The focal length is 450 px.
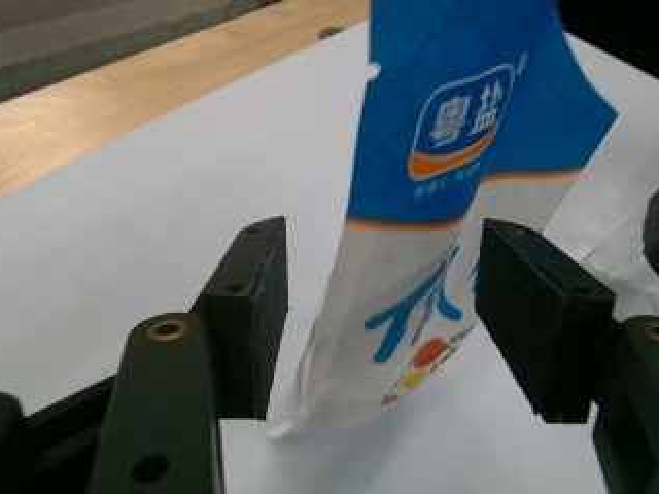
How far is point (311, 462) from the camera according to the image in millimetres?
190

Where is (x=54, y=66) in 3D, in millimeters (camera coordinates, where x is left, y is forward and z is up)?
(865, 1419, 568)

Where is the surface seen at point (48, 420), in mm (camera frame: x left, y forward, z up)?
(41, 65, -25)

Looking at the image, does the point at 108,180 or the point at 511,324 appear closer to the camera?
the point at 511,324

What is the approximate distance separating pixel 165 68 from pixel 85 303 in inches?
9.22

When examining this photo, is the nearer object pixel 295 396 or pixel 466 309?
pixel 466 309

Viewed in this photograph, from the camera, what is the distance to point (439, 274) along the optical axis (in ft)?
0.407

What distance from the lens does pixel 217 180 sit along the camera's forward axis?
27.7cm

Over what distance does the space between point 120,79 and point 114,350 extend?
0.241 m

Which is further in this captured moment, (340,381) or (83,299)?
(83,299)

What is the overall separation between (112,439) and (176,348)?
1.7cm

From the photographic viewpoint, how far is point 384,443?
7.89 inches

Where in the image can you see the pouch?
(460,124)

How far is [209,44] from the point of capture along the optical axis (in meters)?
0.402

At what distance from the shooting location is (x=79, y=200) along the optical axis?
0.249 metres

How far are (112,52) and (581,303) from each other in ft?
5.763

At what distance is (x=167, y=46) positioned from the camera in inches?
15.35

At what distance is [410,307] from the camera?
0.131 metres
